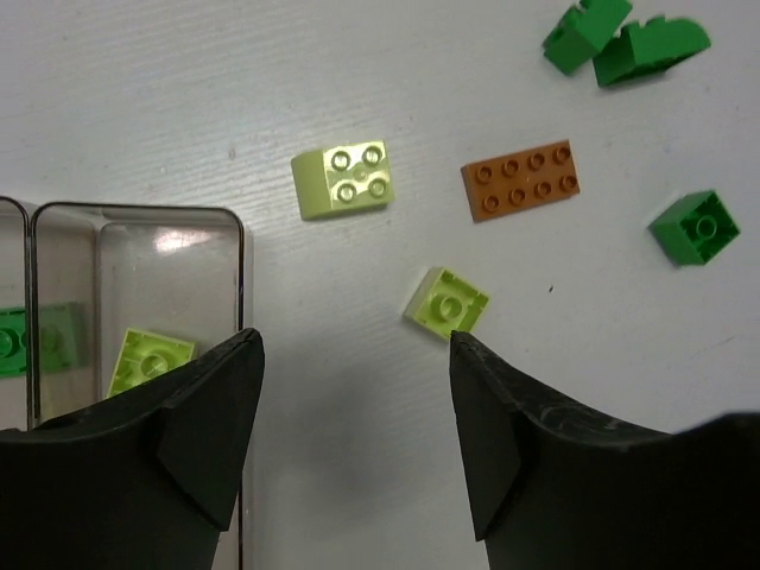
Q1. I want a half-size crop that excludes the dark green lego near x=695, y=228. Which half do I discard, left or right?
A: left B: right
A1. B

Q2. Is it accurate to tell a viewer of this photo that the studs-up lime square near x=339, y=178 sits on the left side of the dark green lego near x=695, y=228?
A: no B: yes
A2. B

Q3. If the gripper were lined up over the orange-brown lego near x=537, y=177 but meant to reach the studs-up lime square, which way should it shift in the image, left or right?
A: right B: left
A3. B

